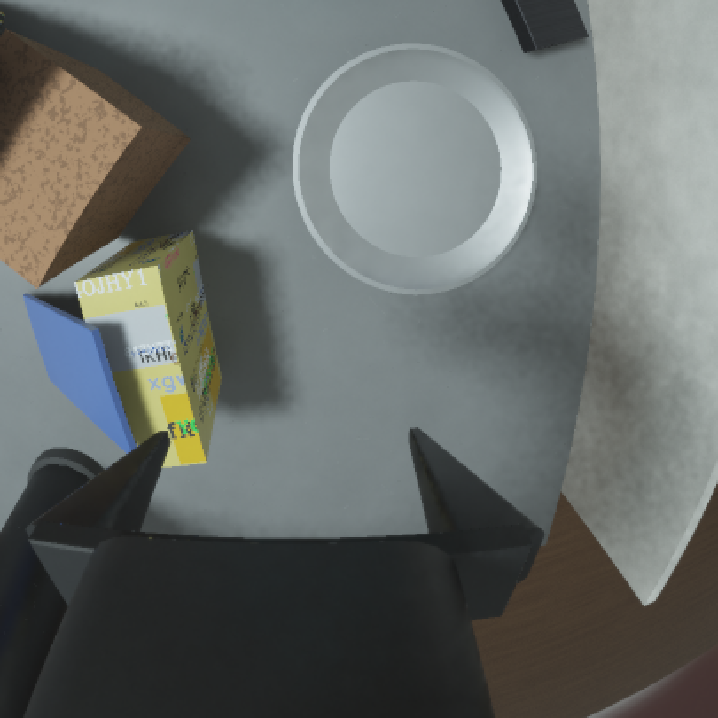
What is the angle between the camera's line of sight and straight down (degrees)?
about 27 deg
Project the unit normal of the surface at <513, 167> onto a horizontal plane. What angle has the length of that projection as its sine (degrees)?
about 23 deg
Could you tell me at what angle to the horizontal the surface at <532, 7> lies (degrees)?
about 1 deg
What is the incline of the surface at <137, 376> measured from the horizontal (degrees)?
about 0 deg
